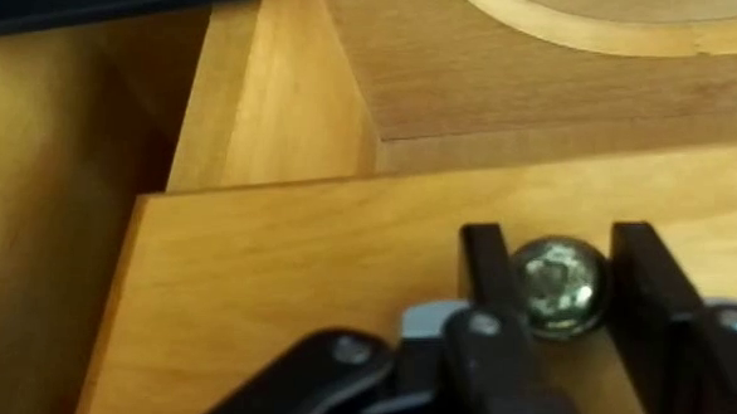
Q: what is distance of point (131, 55) to the camera
[centimeters] Answer in JSON.
A: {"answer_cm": 39.0}
Q: Of the two, point (579, 227) and point (81, 82), which is closest to the camera? Answer in JSON.
A: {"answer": "point (579, 227)"}
Q: Give the 3D distance separating point (732, 167) and point (131, 55). [centimeters] Answer in JSON.
A: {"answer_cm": 27.3}
